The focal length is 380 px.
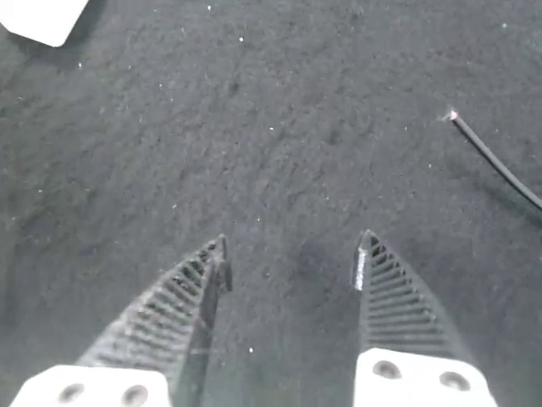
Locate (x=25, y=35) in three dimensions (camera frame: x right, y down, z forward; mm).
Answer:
(-109, -74, 175)

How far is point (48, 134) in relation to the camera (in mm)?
172

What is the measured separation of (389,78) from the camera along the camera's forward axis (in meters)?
0.173

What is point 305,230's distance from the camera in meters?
0.161

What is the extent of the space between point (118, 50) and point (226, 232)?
99 mm

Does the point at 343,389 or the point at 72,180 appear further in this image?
the point at 72,180

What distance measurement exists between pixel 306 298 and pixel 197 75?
110 mm

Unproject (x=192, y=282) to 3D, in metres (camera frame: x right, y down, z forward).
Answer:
(-0.020, 0.023, 0.105)

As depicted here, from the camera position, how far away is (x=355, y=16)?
0.590ft

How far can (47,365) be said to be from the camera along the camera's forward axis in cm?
15.4

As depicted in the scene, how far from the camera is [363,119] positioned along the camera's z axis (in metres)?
0.170

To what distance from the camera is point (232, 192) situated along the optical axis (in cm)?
16.5

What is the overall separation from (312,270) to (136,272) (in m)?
0.073

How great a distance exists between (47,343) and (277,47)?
16.0 cm

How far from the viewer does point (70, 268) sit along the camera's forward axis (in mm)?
161

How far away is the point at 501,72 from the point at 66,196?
0.654 feet

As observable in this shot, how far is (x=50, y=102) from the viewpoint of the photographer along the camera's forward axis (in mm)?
175

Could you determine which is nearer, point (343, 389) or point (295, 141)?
point (343, 389)

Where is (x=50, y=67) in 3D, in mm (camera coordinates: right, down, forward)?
(-100, -60, 178)

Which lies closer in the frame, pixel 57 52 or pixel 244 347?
pixel 244 347

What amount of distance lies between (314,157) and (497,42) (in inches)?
3.92
